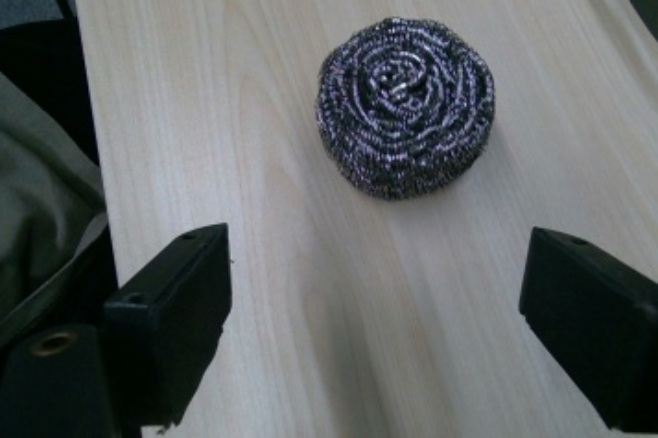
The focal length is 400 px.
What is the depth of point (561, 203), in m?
0.152
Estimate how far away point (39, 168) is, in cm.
26.0
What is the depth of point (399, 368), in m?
0.141
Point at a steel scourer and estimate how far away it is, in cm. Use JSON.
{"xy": [406, 105], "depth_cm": 12.0}
